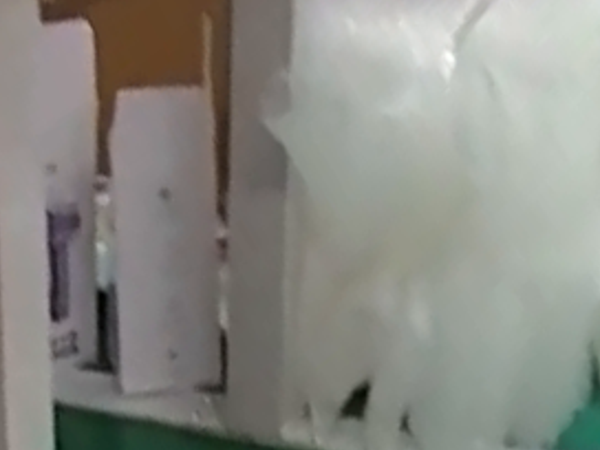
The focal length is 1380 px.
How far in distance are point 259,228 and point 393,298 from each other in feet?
0.33

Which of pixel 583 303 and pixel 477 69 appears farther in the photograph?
pixel 583 303

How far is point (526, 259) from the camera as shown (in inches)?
31.52

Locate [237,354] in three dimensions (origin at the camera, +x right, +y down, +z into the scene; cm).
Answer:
(-4.1, 8.4, 89.4)

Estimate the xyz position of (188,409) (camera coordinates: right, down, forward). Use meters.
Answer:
(-0.075, 0.124, 0.925)

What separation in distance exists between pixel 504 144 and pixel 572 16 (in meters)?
0.17

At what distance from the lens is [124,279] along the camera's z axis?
94.5 cm

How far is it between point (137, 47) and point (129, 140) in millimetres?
366

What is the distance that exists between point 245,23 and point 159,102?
15.2 centimetres

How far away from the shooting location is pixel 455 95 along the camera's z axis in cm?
78.2

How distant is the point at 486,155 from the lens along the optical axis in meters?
0.77

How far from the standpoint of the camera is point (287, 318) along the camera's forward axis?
33.80 inches

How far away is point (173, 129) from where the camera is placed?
0.89 m

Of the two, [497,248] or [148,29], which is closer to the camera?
[497,248]

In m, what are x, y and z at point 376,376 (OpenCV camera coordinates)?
(0.048, 0.095, 0.860)

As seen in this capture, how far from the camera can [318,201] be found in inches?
31.89

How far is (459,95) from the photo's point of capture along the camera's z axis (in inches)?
30.72

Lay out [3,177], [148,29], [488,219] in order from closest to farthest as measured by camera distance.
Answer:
[3,177], [488,219], [148,29]

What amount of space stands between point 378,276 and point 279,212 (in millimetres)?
71

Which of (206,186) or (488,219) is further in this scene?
(206,186)

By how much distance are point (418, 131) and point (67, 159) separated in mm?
252

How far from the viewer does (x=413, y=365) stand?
0.82 meters

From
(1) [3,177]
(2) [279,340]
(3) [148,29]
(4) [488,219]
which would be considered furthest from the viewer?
(3) [148,29]
